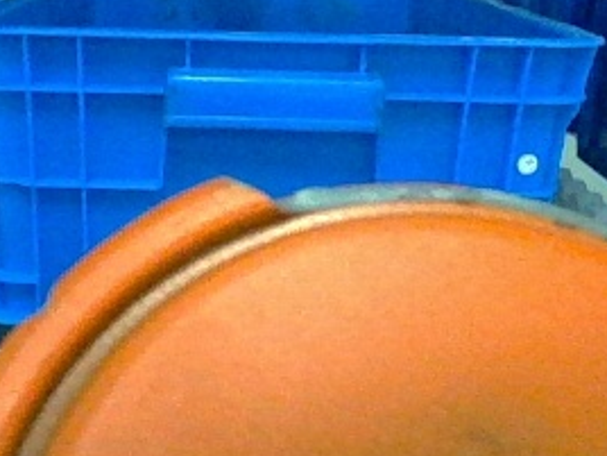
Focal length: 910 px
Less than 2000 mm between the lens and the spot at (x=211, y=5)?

Yes.

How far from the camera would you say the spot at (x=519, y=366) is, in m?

Approximately 0.084 m.

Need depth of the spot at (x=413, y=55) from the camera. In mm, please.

Approximately 451 mm.

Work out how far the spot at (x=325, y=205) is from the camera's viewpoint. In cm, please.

Approximately 9.8 cm.

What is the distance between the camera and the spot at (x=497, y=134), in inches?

Approximately 18.5 in.

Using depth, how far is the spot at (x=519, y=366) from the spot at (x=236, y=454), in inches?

Approximately 1.0 in.

